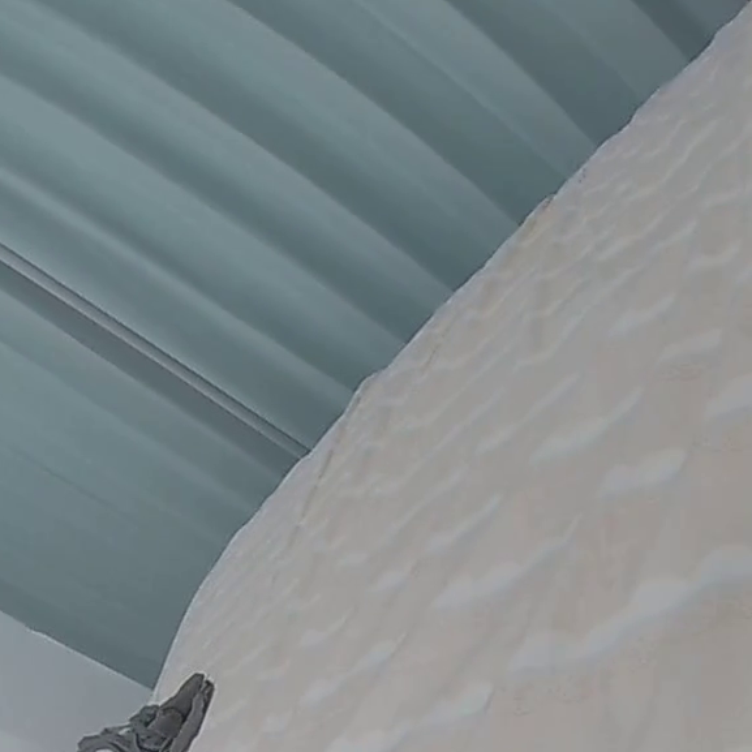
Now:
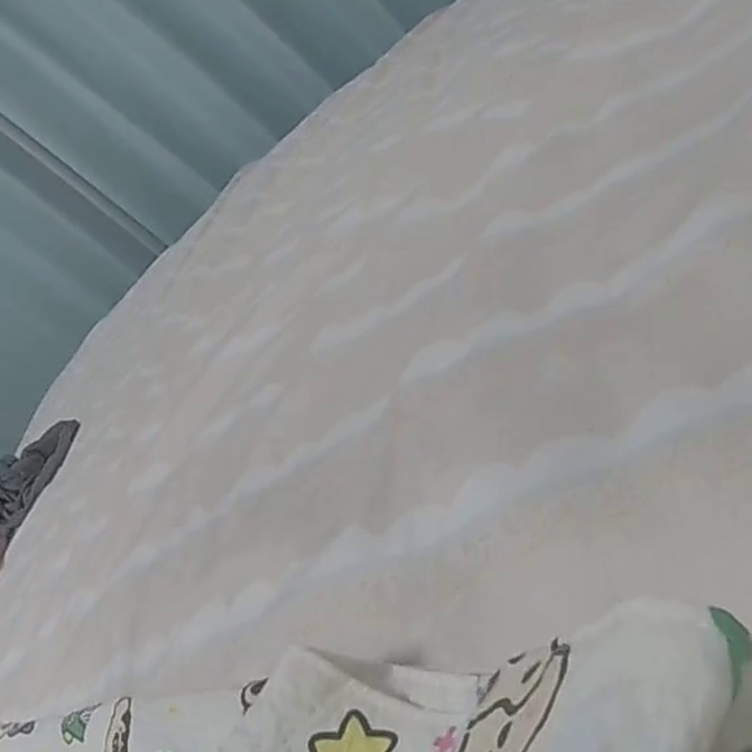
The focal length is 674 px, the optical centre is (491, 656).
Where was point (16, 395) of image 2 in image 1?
[170, 585]
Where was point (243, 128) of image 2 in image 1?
[368, 332]
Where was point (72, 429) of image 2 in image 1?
[208, 685]
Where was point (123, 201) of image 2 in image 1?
[259, 407]
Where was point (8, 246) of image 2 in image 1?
[154, 452]
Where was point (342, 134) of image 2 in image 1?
[456, 392]
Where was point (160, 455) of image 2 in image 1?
out of view
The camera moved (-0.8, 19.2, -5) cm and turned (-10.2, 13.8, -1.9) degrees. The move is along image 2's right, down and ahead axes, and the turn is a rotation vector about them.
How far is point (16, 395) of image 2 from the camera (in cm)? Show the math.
In image 1: (170, 585)
Lens distortion: too large to triangulate
Depth by eye ≈ 175.5 cm
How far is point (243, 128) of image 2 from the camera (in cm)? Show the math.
In image 1: (368, 332)
Lens distortion: too large to triangulate
Depth by eye ≈ 114.0 cm
